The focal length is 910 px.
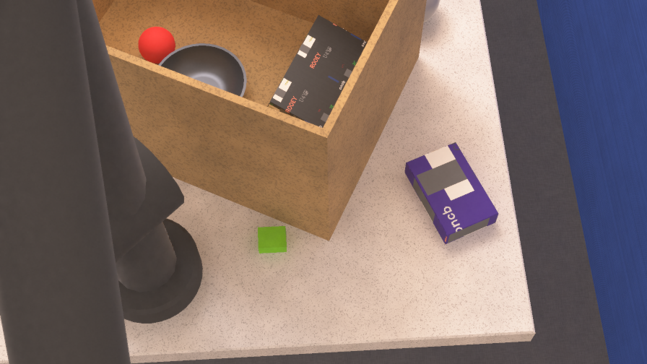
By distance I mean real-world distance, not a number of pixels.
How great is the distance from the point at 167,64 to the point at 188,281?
275mm

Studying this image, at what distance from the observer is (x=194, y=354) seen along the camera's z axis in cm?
92.8

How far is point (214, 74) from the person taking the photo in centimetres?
106.3

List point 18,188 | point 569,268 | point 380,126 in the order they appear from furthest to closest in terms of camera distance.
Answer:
point 569,268
point 380,126
point 18,188

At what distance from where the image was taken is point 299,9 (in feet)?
3.567

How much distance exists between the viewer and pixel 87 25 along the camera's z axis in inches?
20.59

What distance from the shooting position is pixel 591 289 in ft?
5.454

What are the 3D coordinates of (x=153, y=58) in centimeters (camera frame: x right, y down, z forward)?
(-19.6, -14.2, 105.0)

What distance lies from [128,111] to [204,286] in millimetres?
197

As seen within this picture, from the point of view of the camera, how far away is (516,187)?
1760 millimetres

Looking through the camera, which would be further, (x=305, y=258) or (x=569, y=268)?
(x=569, y=268)

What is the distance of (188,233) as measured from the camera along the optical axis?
0.942 metres

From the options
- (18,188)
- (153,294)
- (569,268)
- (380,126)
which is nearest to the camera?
(18,188)

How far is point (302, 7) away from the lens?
1082mm

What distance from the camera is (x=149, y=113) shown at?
0.890 m

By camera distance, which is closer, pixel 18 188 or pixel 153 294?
pixel 18 188

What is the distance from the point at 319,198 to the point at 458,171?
0.581 ft

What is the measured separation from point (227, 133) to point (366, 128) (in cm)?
15.5

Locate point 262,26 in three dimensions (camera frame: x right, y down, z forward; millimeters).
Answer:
(-74, -188, 1099)

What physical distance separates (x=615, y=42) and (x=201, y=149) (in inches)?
33.40

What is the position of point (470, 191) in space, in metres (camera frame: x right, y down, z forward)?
(0.157, 0.010, 0.970)

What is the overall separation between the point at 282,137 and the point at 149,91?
13.8 centimetres

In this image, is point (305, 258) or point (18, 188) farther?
point (305, 258)
